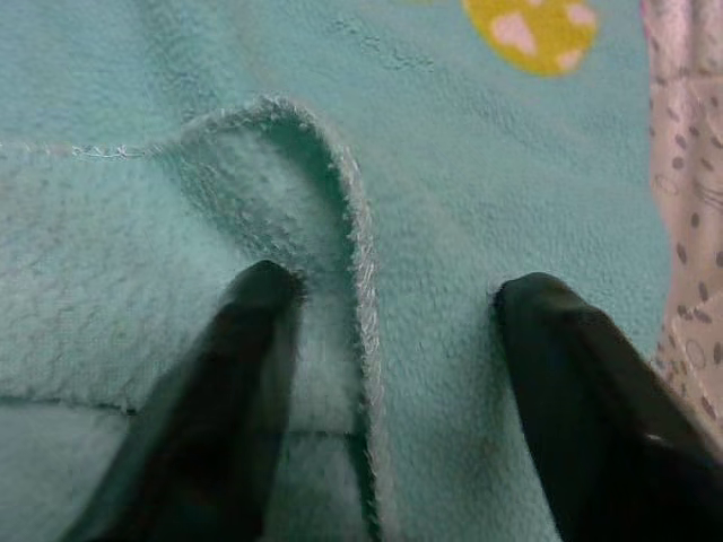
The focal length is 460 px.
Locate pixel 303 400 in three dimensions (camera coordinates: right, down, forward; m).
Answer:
(-0.011, 0.025, 0.087)

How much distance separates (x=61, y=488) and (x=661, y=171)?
22.3 centimetres

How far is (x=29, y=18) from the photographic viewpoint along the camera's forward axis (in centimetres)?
10.3

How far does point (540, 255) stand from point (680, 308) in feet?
0.263

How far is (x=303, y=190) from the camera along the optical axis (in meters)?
0.098

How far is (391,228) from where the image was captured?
0.099 metres

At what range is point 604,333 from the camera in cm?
6.9

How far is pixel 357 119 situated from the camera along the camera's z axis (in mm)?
120

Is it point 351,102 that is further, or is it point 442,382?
point 351,102

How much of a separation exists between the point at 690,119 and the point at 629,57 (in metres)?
0.045

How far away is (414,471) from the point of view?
92 millimetres

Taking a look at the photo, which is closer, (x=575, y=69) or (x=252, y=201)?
(x=252, y=201)

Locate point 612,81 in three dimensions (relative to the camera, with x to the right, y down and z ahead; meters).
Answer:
(0.103, -0.077, 0.188)

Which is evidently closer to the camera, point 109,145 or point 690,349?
point 109,145

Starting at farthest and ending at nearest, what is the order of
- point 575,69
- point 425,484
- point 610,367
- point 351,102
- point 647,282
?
point 575,69 > point 647,282 > point 351,102 > point 425,484 > point 610,367

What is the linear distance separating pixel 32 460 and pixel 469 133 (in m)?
0.129

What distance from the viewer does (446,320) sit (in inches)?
3.86

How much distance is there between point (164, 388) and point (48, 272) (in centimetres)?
4.0

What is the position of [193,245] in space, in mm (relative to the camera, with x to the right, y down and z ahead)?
(-35, -5, 95)

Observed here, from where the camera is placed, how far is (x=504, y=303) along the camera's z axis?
10.0 cm

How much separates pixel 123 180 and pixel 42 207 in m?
0.016

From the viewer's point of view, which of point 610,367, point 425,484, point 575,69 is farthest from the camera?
point 575,69

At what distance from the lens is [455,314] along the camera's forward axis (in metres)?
0.099
